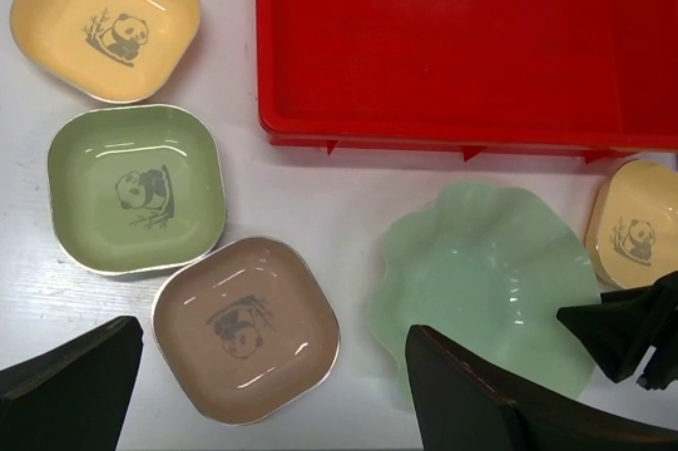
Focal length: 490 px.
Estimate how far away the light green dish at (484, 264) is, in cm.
45.4
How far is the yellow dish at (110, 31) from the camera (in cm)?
41.3
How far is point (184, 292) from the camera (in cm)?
43.5
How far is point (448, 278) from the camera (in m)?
0.490
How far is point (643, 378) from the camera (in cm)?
37.8
